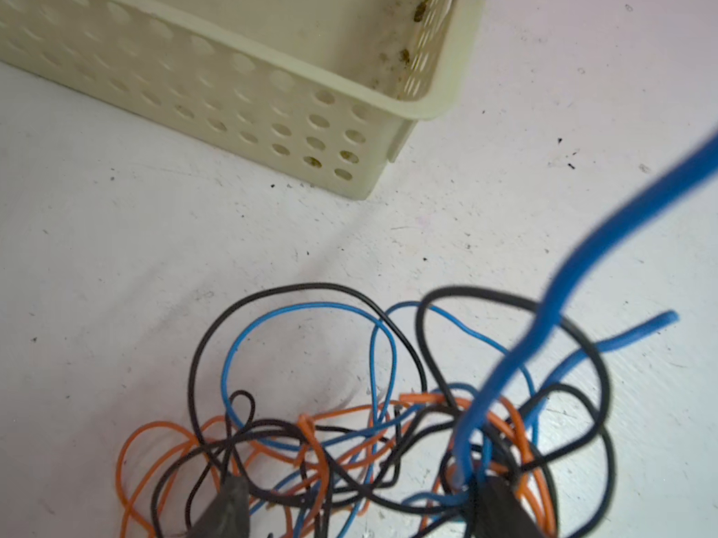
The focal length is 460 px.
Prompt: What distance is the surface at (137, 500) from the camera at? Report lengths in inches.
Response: 7.0 in

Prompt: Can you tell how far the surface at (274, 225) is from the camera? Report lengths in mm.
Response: 218 mm

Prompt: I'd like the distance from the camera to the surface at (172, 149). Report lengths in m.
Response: 0.219 m

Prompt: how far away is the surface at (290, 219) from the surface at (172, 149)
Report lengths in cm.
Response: 6.5 cm

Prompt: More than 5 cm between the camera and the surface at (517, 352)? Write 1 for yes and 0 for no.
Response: 1

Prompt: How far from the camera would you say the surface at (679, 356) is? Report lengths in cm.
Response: 24.3 cm

